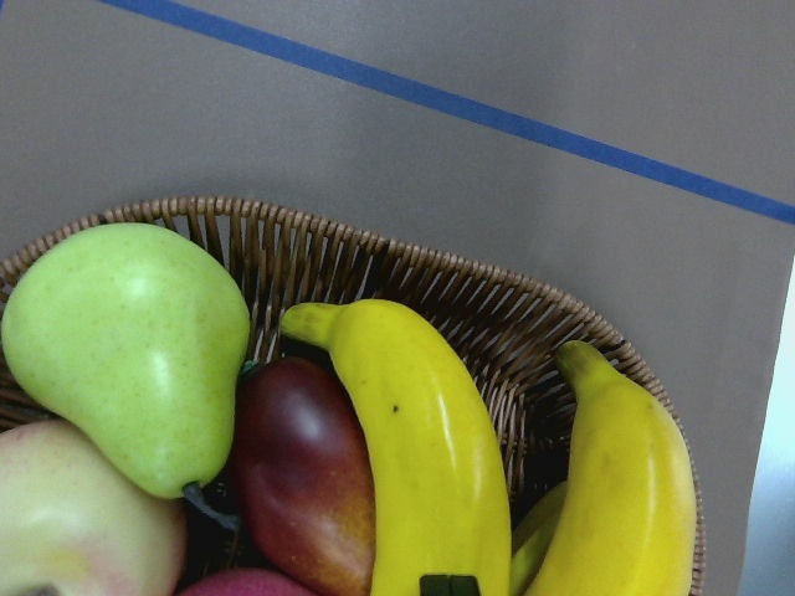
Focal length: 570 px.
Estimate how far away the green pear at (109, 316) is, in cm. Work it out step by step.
Actual size ≈ 7.8 cm
Edges: (39, 258), (233, 419)
Size in pixels = √((233 - 39)² + (419 - 258)²) = 252 px
Distance = focal length · actual size / size in pixels = 570 · 7.8 / 252 = 17.6 cm
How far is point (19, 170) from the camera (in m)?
0.238
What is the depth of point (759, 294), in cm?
30.0
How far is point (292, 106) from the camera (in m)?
0.260
